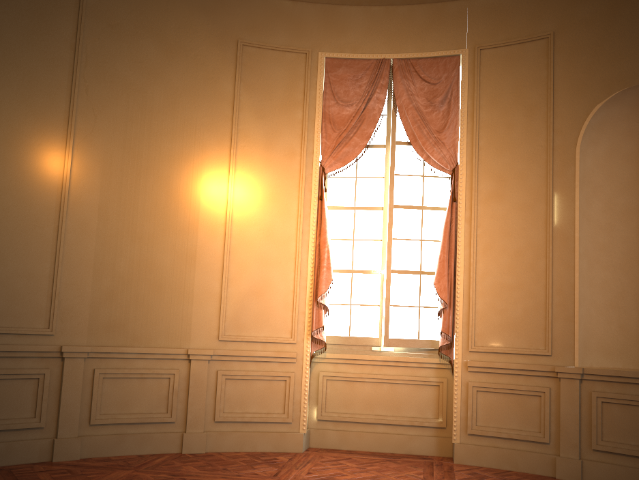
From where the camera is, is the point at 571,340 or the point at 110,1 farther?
the point at 110,1

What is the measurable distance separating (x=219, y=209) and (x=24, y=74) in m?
1.84

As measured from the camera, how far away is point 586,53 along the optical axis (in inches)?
201

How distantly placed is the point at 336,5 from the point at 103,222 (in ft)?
9.95

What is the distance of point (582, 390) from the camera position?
469 cm

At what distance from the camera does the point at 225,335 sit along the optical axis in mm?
5443

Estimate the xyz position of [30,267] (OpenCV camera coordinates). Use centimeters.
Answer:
(-223, 21, 479)

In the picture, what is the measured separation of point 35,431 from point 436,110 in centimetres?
435

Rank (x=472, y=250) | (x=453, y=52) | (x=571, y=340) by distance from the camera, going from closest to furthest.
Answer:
(x=571, y=340) → (x=472, y=250) → (x=453, y=52)

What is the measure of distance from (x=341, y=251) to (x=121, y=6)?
2908 millimetres

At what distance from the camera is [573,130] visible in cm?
507

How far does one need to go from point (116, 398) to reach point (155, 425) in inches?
15.6

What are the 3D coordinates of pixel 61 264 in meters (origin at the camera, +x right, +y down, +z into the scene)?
(-2.05, 0.20, 4.91)

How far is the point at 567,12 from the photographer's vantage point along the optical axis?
5.27 metres

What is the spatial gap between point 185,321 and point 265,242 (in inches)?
39.9

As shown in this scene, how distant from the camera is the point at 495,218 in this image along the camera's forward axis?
532 centimetres

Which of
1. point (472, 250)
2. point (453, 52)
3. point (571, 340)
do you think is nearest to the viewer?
point (571, 340)

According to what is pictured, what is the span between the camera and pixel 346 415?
5.61m

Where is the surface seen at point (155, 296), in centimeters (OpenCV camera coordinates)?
(-142, 49, 529)

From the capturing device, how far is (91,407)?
494 centimetres

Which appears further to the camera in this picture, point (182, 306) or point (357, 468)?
point (182, 306)

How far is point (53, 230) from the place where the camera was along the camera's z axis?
4926 mm

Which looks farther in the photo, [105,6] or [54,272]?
[105,6]
